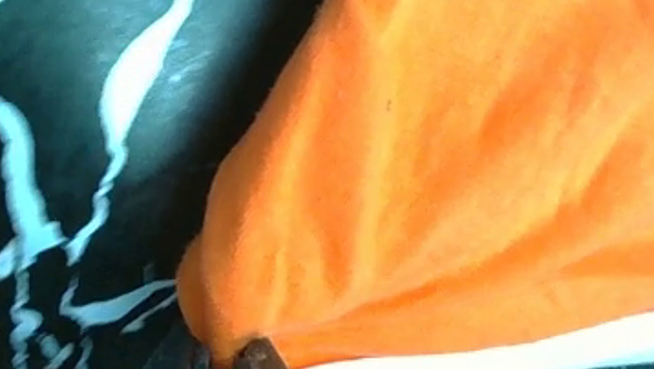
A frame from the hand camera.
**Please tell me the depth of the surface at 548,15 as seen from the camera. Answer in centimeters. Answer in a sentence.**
The surface at 548,15 lies at roughly 14.5 cm from the camera.

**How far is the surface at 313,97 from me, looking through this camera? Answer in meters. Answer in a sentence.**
The z-distance from the camera to the surface at 313,97 is 0.126 m.

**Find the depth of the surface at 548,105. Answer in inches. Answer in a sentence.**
The distance from the camera to the surface at 548,105 is 5.9 in.

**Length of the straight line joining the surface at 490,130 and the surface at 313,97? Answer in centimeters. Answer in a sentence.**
The actual distance between the surface at 490,130 and the surface at 313,97 is close to 3.8 cm.

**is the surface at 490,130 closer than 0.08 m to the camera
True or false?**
False

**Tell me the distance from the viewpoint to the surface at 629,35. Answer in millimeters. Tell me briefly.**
The surface at 629,35 is at a depth of 154 mm.

